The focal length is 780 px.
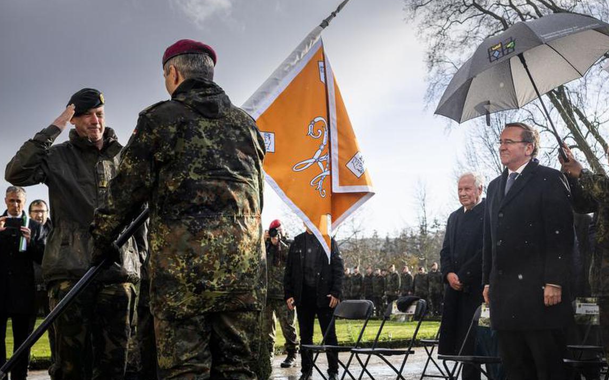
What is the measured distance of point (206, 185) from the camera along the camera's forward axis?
383 centimetres

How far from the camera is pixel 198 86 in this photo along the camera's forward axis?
4.04 metres

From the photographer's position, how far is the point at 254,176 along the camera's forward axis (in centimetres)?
406

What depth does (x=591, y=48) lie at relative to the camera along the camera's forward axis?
666cm

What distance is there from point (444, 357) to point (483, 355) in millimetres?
867

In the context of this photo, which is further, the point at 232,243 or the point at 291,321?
the point at 291,321

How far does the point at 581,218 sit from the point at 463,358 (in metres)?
3.23

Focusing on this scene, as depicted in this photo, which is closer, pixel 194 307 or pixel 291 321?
pixel 194 307

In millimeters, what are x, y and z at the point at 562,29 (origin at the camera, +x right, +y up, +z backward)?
(1979, 1235, -5919)

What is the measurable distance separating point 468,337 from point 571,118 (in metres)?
15.3

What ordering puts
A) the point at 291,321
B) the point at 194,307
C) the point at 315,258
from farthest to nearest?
the point at 291,321
the point at 315,258
the point at 194,307

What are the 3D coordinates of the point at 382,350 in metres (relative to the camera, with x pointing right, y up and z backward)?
(0.70, -1.46, -6.96)

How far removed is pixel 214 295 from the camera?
12.3 feet

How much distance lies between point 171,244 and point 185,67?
96 centimetres

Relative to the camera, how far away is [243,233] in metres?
3.89

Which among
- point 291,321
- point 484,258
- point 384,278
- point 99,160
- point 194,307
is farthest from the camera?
point 384,278

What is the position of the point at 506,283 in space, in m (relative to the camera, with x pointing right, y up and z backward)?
(1.48, -0.69, -5.63)

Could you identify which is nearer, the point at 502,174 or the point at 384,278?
the point at 502,174

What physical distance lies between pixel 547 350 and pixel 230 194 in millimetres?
2873

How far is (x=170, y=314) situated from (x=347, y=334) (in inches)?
617

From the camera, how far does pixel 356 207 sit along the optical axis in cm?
640

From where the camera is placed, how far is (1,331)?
9.07 metres

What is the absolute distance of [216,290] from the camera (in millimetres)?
3761
